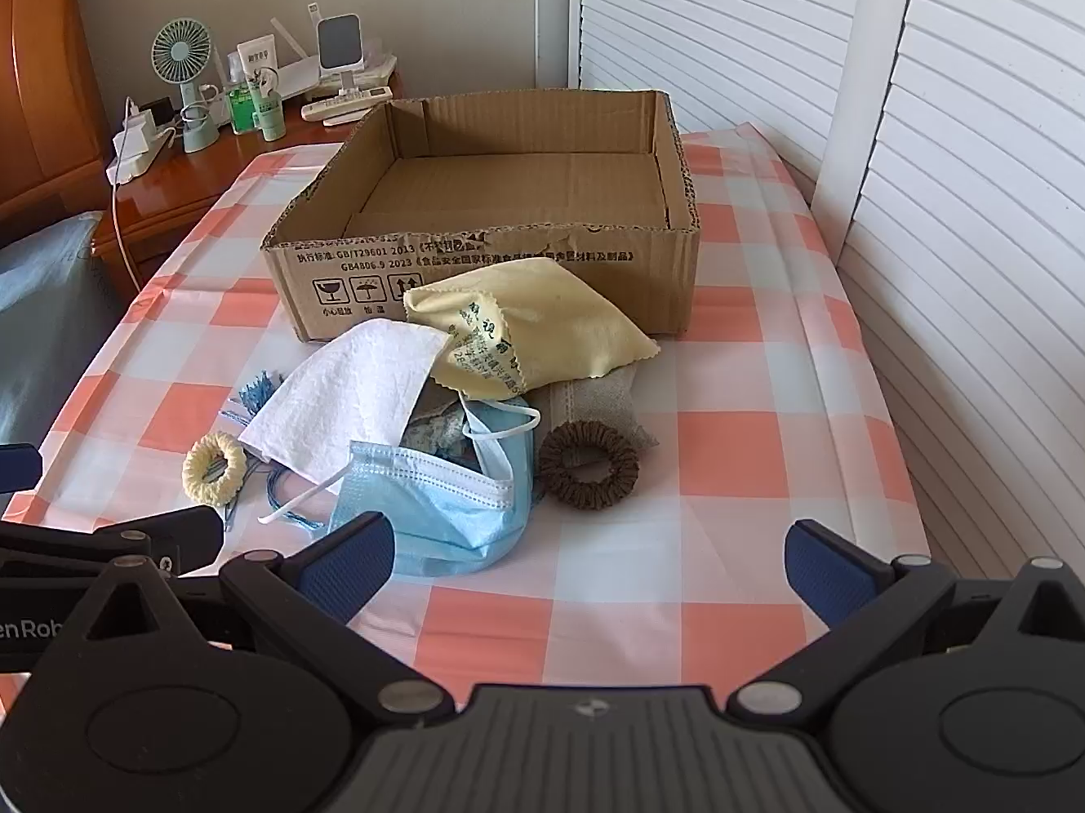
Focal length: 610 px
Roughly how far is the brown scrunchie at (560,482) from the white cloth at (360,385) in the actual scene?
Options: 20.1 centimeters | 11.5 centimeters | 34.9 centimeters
11.5 centimeters
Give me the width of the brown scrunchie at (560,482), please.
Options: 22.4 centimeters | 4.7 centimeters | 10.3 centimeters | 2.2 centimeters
4.7 centimeters
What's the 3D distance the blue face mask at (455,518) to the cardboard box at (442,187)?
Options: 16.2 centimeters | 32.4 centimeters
32.4 centimeters
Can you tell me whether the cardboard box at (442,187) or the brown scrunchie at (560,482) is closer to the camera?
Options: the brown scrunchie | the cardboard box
the brown scrunchie
